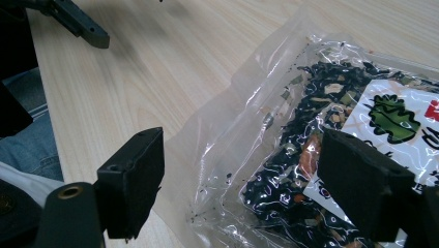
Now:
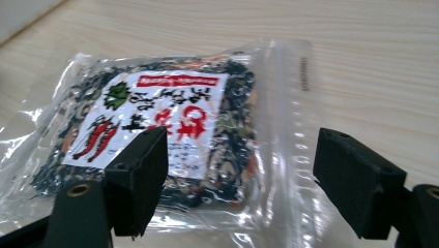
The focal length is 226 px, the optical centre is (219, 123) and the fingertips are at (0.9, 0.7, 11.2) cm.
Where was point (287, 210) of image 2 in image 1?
out of view
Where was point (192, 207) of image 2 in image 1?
out of view
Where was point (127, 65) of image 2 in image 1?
[396, 70]
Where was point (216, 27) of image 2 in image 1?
out of view
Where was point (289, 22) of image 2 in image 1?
out of view
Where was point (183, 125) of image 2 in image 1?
out of view
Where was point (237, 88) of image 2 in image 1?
out of view
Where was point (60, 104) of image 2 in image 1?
[287, 88]
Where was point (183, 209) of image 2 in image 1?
out of view
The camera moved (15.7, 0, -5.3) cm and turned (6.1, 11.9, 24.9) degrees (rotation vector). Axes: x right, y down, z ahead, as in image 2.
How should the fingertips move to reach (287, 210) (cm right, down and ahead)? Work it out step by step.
Match in image 1: out of view, so can't triangulate
Depth by eye: about 13.9 cm
Right of the camera = (x - centre x) * depth / focal length = (287 - 219) * 13.9 / 226 = 4.2 cm
Down from the camera = (y - centre y) * depth / focal length = (210 - 123) * 13.9 / 226 = 5.4 cm
From the fingertips = (right, down, depth) - fingertips = (4.2, 5.4, 13.9) - (0.9, 0.7, 11.2) = (3.3, 4.7, 2.7) cm
Between the fingers? no
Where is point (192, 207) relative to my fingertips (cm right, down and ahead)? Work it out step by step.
Match in image 1: out of view, so can't triangulate
Depth by eye: about 14.6 cm
Right of the camera = (x - centre x) * depth / focal length = (192 - 219) * 14.6 / 226 = -1.7 cm
Down from the camera = (y - centre y) * depth / focal length = (207 - 123) * 14.6 / 226 = 5.4 cm
From the fingertips = (right, down, depth) - fingertips = (-1.7, 5.4, 14.6) - (0.9, 0.7, 11.2) = (-2.6, 4.7, 3.4) cm
Between the fingers? no
